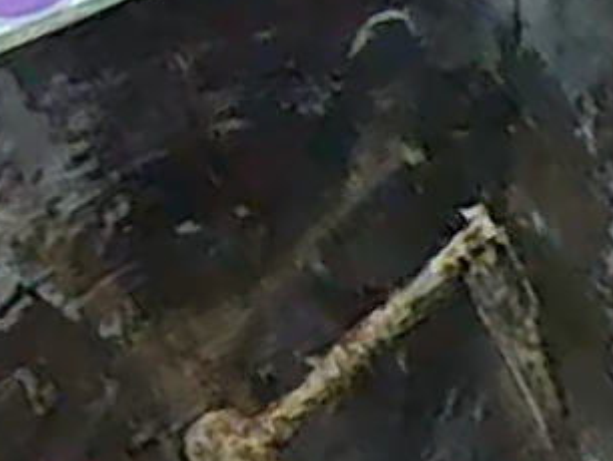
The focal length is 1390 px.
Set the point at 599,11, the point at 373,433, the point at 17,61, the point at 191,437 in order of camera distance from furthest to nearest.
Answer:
the point at 373,433 → the point at 191,437 → the point at 599,11 → the point at 17,61

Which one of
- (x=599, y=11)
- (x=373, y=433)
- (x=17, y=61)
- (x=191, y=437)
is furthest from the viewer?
(x=373, y=433)

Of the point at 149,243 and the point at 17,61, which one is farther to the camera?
the point at 149,243

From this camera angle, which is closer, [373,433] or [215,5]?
[215,5]

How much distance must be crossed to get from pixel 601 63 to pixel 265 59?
0.441ft

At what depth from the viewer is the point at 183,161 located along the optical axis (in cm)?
54.7

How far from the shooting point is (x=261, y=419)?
0.637m

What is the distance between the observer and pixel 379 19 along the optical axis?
56.2 cm

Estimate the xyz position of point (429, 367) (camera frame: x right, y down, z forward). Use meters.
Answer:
(0.067, 0.075, 0.756)

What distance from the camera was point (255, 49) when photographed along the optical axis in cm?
53.4

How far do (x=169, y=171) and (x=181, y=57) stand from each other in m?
0.052

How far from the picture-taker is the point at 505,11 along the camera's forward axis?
594 mm

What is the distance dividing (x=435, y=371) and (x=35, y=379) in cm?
26.6

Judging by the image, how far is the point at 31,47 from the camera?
471mm

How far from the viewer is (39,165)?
503 mm

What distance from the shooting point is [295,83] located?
21.89 inches

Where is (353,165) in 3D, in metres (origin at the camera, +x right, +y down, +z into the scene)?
(0.020, -0.028, 0.600)

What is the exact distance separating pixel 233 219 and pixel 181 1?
0.112 meters

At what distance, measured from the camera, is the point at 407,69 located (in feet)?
1.918

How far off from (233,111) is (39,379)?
5.35 inches

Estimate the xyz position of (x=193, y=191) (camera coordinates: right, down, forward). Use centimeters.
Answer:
(-4.6, -1.6, 55.9)

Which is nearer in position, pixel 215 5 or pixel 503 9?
pixel 215 5

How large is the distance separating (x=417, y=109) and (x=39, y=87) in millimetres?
186
